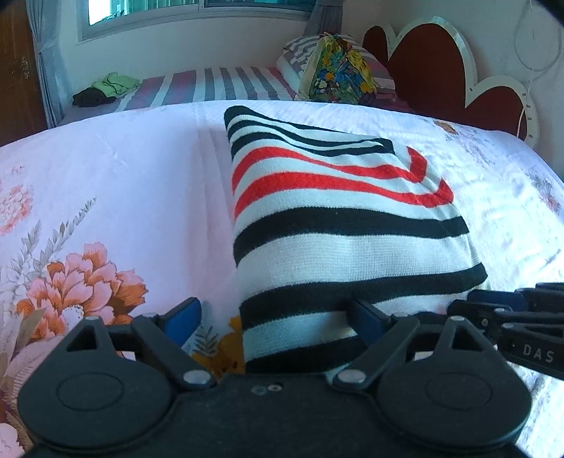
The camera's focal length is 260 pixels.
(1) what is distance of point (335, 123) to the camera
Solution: Close to 382 mm.
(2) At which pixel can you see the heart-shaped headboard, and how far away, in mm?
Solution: (429, 67), 969 mm
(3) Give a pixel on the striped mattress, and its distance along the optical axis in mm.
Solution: (211, 88), 1153 mm
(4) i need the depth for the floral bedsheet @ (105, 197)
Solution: Close to 221 mm.
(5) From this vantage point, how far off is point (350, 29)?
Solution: Somewhere near 1347 mm.
